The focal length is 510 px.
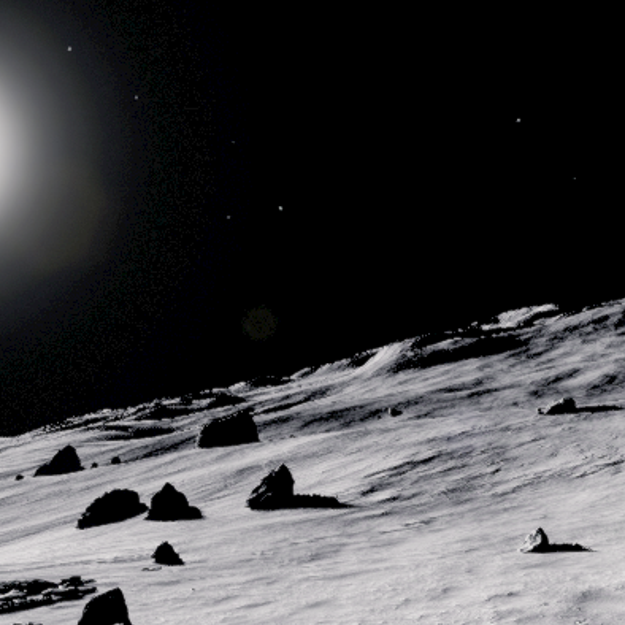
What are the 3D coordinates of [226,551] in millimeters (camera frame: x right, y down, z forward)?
(-2766, 7838, 15732)

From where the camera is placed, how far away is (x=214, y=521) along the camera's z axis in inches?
1002

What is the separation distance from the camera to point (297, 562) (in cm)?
1271

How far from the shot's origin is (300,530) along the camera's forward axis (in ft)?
60.5

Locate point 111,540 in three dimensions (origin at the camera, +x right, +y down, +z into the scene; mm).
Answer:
(-8978, 10468, 22384)

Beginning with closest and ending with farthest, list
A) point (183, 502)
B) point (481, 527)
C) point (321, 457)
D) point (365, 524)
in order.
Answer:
point (481, 527) < point (365, 524) < point (183, 502) < point (321, 457)

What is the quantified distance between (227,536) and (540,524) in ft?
37.9

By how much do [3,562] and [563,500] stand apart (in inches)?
791

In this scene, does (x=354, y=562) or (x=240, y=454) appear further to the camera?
(x=240, y=454)

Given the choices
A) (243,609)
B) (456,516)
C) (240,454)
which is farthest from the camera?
(240,454)

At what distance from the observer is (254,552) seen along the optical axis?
49.3ft

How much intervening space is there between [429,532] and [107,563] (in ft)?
33.1

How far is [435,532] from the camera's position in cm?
1468

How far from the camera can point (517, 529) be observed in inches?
523

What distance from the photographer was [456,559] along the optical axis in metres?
10.5

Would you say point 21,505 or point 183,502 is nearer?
point 183,502

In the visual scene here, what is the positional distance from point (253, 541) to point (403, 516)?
571 centimetres

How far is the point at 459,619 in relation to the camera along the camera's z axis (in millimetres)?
6112

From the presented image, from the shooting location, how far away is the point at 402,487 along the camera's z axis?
2546 cm

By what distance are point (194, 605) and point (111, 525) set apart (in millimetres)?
29522

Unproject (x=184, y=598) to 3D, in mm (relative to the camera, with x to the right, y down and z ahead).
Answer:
(-2458, 5618, 9381)

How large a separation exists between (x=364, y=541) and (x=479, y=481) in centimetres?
1078

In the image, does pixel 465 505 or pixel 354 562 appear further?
pixel 465 505
